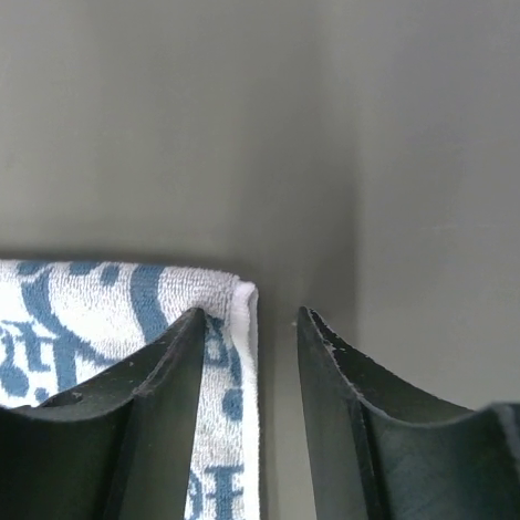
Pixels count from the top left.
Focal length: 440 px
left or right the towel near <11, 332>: Left.
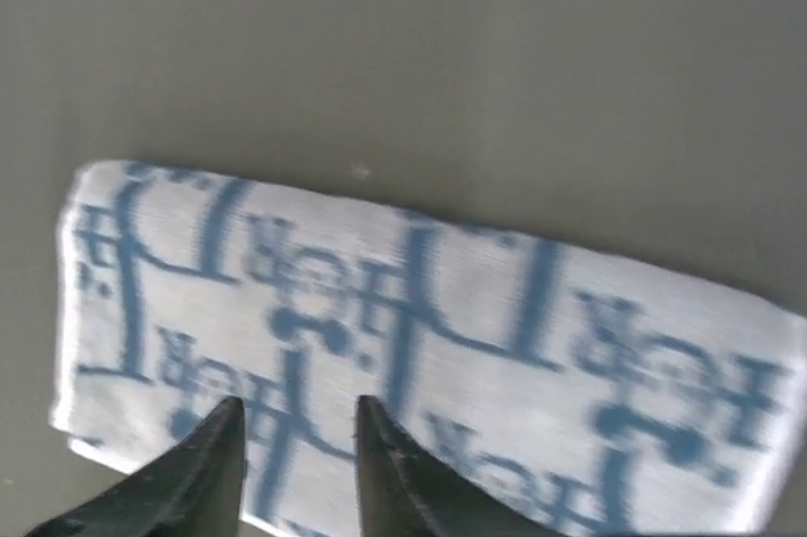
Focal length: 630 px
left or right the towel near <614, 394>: Right.
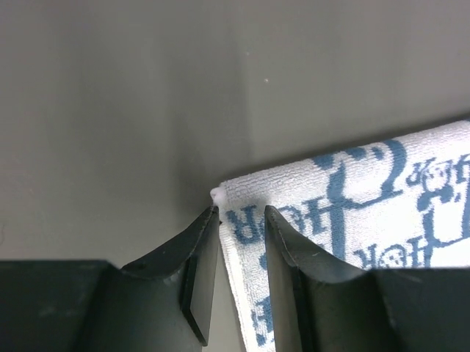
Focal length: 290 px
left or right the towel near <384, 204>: Right.
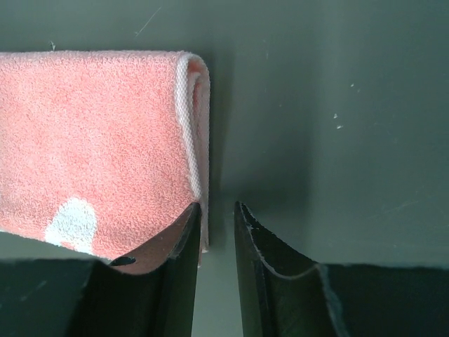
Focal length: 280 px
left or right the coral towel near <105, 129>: Left.
